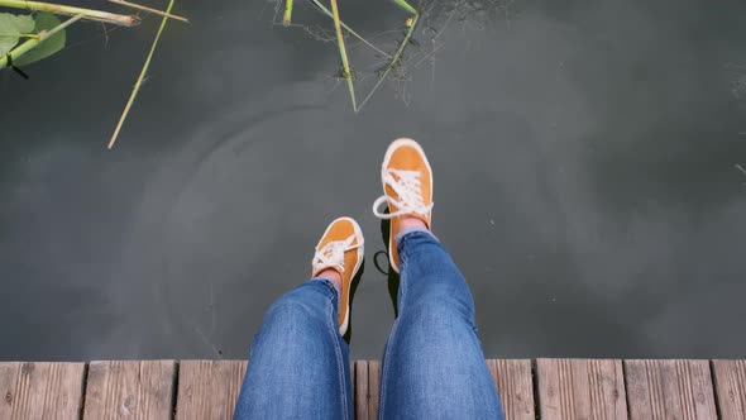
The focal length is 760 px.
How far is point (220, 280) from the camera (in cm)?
146.1
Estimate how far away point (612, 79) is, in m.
1.528
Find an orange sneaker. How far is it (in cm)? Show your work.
Pixel: (405, 189)
Edges: (396, 271), (410, 139)
Apparent span = sqrt((410 - 396)^2 + (271 - 139)^2) = 133 px
Actual span: about 25.5 cm
Depth = focal length * actual span / apparent span = 760 * 25.5 / 133 = 145.7 cm
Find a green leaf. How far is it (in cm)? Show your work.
Pixel: (46, 43)
Edges: (27, 65), (56, 17)
Apparent span = sqrt((56 - 27)^2 + (65 - 17)^2) = 56 px
Actual span: about 11.0 cm
Depth = focal length * actual span / apparent span = 760 * 11.0 / 56 = 149.3 cm
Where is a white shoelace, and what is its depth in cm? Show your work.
Pixel: (403, 194)
Edges: (378, 218), (420, 173)
Apparent span = sqrt((420 - 378)^2 + (218 - 173)^2) = 62 px
Actual span: about 11.5 cm
Depth = focal length * actual span / apparent span = 760 * 11.5 / 62 = 141.0 cm
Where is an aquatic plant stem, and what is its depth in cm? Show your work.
Pixel: (393, 60)
Edges: (358, 110), (419, 14)
Apparent span = sqrt((419 - 358)^2 + (110 - 14)^2) = 114 px
Actual span: about 22.9 cm
Depth = focal length * actual span / apparent span = 760 * 22.9 / 114 = 152.7 cm
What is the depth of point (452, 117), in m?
1.512
